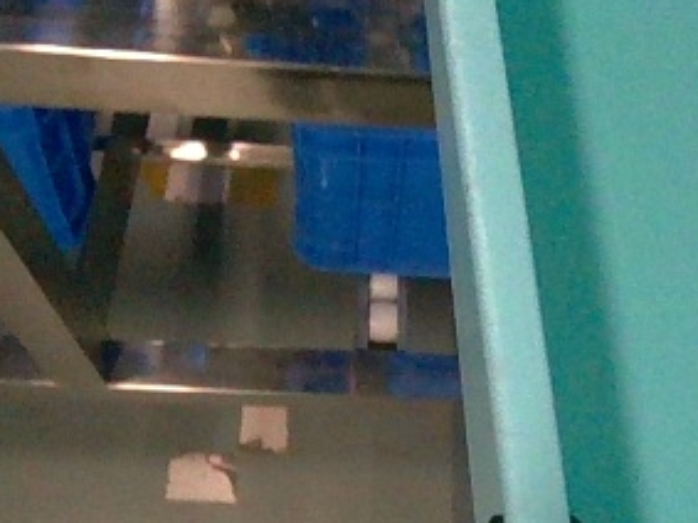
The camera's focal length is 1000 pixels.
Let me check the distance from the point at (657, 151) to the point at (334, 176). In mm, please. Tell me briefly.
Best guess: 519 mm.

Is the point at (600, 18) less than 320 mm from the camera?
Yep.

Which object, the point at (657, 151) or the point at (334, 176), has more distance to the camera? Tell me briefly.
The point at (334, 176) is more distant.

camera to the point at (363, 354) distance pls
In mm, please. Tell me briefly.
Approximately 741 mm.

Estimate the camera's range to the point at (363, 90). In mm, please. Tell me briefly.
I'd say 358 mm.

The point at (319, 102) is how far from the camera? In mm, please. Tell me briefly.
Depth: 372 mm.

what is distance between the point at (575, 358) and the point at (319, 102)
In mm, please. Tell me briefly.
They're about 229 mm apart.

